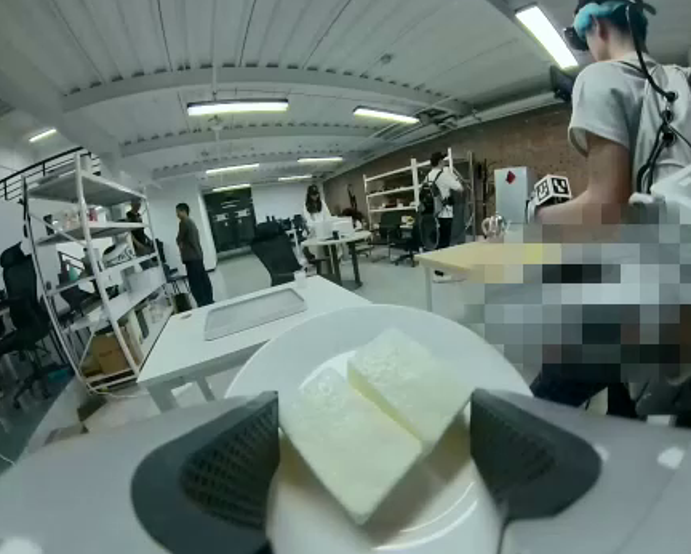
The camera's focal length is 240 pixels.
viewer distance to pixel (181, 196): 4900 millimeters
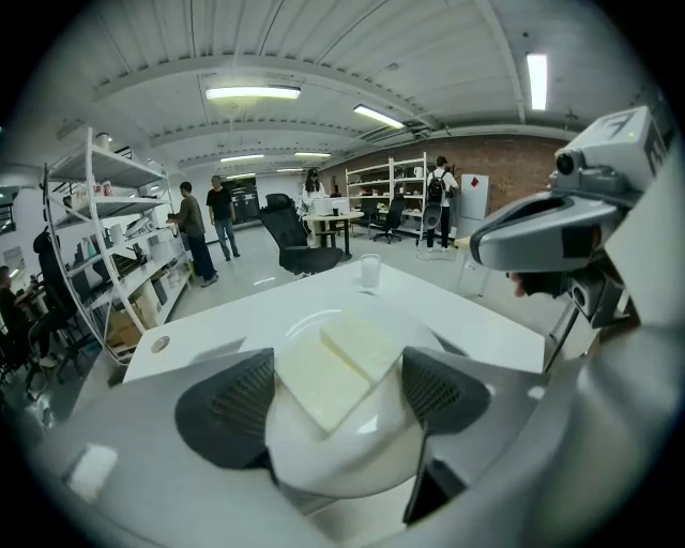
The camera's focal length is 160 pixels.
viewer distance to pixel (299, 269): 1232 millimeters
